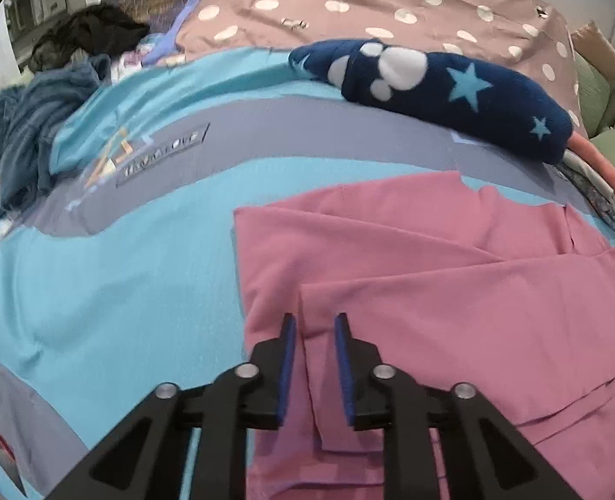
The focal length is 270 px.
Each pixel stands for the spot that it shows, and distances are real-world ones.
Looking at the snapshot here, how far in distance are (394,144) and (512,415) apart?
22.6cm

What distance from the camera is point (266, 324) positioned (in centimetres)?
12.0

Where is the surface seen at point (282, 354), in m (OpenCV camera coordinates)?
(-0.009, 0.036, 0.088)

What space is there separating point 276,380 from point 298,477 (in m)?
0.06

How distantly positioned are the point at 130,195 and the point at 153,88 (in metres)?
0.29

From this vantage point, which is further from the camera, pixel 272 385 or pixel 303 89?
pixel 303 89

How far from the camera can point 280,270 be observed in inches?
5.33

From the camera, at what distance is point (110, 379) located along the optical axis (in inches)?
5.56

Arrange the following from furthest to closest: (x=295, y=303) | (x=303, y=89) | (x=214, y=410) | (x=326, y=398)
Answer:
(x=303, y=89) > (x=295, y=303) > (x=326, y=398) > (x=214, y=410)

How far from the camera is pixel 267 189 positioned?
0.18m

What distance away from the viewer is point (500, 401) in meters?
0.10

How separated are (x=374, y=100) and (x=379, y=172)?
0.512ft

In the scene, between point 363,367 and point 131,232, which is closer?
point 363,367

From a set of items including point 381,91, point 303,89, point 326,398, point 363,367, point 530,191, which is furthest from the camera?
point 303,89

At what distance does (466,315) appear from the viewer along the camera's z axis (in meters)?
0.13

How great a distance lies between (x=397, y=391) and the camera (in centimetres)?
6.6

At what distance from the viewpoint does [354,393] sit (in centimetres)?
7.0

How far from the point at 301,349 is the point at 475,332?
0.313 ft

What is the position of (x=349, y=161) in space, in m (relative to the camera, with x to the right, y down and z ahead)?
(0.033, -0.069, 0.199)

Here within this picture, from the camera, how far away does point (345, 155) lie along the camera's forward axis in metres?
0.20

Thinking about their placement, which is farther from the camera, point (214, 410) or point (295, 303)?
point (295, 303)

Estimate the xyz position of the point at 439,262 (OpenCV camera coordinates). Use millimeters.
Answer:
(77, 7, 143)

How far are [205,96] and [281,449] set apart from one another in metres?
0.45
